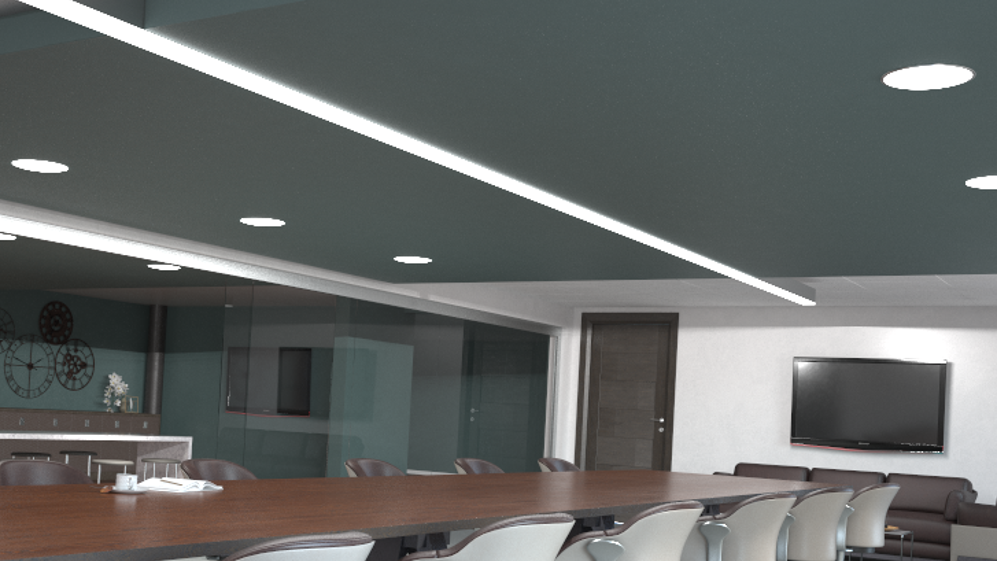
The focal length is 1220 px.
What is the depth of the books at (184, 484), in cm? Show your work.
Edges: (138, 483), (222, 487)
Actual span ≈ 28.6 cm
Span in the image = sqrt((222 - 138)^2 + (487 - 483)^2) = 84 px
Depth = focal length * actual span / span in the image = 1220 * 28.6 / 84 = 415.4 cm
